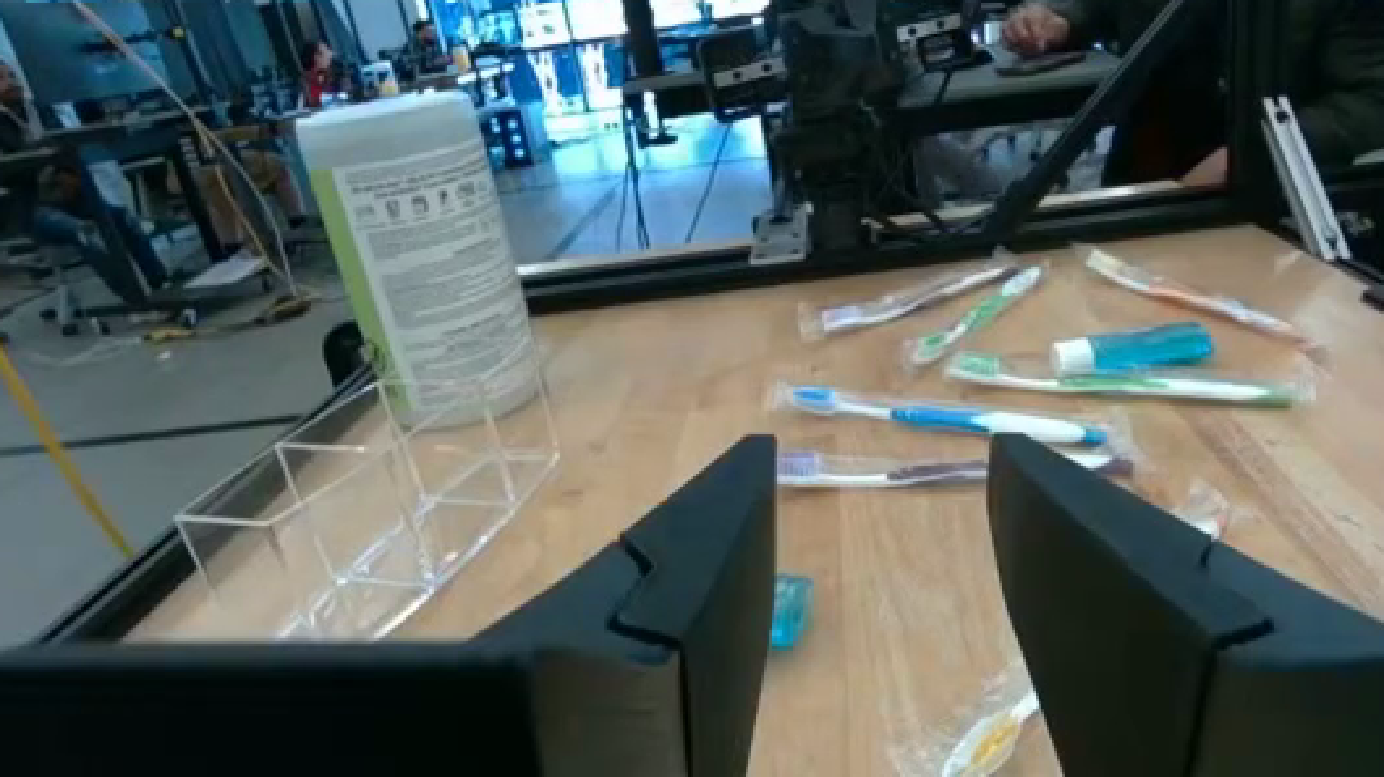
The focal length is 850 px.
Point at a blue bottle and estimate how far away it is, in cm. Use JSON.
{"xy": [1178, 344], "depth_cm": 49.9}
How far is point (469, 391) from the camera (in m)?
0.56
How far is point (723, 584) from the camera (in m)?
0.07
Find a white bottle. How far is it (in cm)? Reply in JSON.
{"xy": [393, 150], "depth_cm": 50.3}
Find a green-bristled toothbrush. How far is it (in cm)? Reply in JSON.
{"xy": [987, 370], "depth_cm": 52.2}
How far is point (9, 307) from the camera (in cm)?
423.4
